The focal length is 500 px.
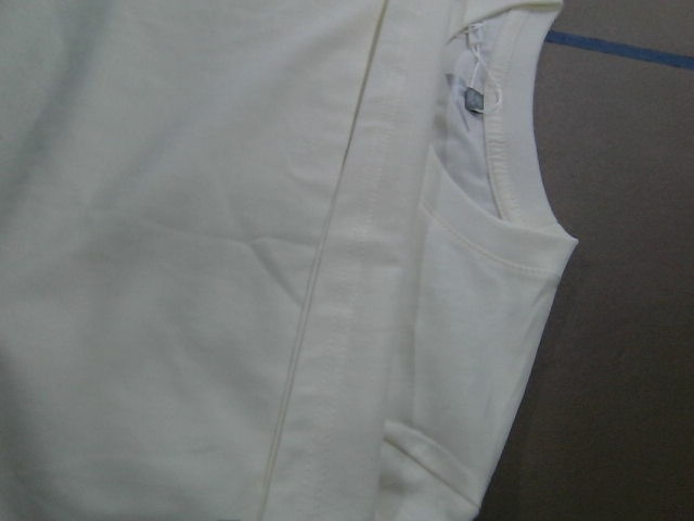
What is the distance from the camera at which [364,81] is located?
0.285 metres

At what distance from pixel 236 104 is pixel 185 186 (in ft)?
0.187

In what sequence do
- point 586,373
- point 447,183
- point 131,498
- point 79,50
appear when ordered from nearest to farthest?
point 131,498 < point 586,373 < point 447,183 < point 79,50

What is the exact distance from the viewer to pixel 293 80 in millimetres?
283

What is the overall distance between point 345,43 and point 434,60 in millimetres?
53

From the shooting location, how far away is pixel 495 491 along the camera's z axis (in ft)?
0.689

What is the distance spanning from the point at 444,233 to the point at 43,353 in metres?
0.188

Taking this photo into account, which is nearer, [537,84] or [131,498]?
[131,498]

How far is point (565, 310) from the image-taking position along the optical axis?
0.796 ft

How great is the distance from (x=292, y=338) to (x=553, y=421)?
122mm

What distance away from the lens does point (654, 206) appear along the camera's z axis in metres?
0.267

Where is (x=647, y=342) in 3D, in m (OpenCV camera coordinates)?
(0.142, 0.040, 0.238)

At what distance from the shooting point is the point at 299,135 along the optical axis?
0.884 ft

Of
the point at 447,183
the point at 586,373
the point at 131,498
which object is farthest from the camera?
the point at 447,183

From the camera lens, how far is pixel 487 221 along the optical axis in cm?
25.4

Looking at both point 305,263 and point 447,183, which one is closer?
point 305,263

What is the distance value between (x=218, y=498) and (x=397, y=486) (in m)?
0.072

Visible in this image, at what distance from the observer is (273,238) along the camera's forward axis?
0.807ft

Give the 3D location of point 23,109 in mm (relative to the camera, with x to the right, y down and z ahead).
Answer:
(-172, -79, 264)

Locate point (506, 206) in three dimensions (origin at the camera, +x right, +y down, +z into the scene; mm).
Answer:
(82, -27, 259)

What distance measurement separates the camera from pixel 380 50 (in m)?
0.294

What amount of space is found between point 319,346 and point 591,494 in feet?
0.430

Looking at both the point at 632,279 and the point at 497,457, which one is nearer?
the point at 497,457
